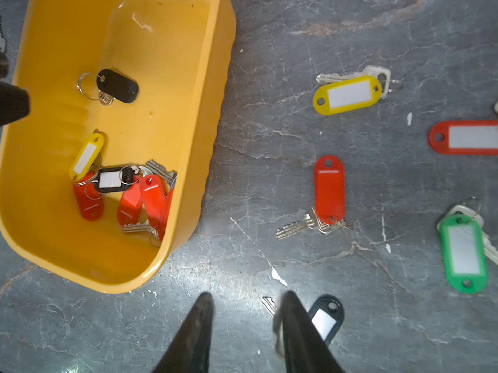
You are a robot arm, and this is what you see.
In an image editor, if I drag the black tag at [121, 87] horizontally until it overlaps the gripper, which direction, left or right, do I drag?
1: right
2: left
1
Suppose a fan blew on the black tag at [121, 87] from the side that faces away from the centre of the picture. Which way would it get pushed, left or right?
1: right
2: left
1
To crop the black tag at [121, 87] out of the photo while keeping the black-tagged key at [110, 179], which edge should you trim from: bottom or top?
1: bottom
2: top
2
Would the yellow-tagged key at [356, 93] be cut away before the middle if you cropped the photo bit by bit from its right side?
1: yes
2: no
1
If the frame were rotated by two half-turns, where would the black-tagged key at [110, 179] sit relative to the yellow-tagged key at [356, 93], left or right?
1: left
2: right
1
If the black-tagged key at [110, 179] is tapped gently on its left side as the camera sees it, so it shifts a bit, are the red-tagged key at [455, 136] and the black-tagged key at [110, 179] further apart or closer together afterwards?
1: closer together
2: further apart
1
